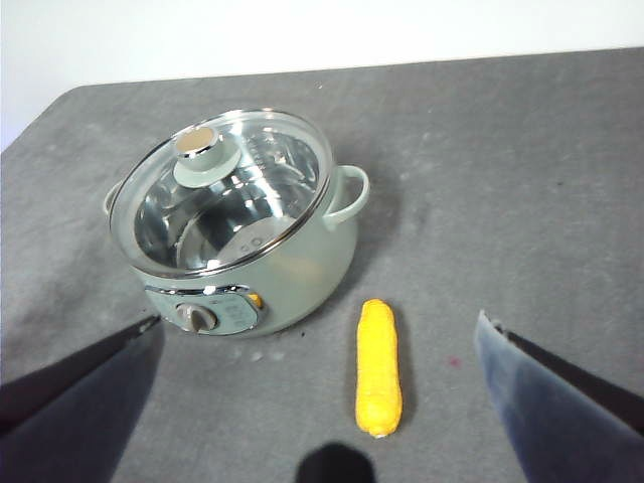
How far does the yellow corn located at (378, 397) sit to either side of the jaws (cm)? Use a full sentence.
The lateral offset of the yellow corn located at (378, 397) from the gripper fingertips is 4.2 cm right.
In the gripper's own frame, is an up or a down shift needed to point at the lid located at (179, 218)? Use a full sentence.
For pointing at the lid located at (179, 218), the required vertical shift in the gripper frame is down.
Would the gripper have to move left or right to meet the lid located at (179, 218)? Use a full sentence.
Relative to my fingers, the lid located at (179, 218) is on my left.
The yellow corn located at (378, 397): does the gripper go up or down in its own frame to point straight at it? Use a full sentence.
In the tool frame, pointing straight at the yellow corn located at (378, 397) requires the gripper to move down.
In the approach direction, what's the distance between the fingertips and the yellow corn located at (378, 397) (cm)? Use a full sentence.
The remaining forward travel before the fingers are even with the yellow corn located at (378, 397) is 19.9 cm.
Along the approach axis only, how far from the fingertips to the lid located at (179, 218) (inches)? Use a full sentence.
The approach-axis offset between the TCP and the lid located at (179, 218) is 15.2 in.
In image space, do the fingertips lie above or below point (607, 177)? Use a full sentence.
The fingertips appear below point (607, 177) in the photo.
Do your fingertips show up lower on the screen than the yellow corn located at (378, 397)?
No.
